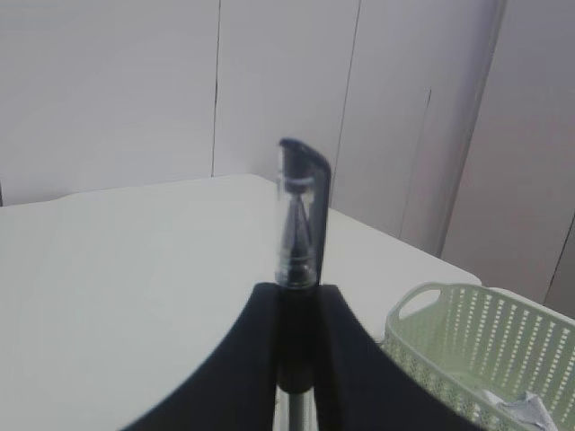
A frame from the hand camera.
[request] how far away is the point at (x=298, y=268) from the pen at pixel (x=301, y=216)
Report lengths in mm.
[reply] 13 millimeters.
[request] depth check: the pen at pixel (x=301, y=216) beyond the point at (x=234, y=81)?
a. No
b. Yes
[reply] a
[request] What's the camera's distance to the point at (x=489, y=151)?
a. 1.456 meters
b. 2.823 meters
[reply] a
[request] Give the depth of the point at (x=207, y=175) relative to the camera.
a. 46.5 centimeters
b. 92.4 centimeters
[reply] b
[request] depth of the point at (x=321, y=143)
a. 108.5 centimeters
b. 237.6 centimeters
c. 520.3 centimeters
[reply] a
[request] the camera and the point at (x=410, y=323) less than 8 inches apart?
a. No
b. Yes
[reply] a
